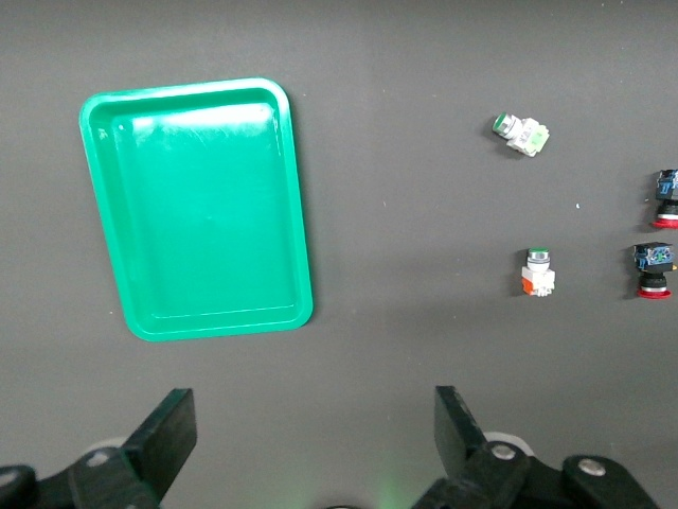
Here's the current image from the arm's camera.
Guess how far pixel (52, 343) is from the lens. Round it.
It's about 0.61 metres away.
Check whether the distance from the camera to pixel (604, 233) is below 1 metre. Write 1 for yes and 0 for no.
1
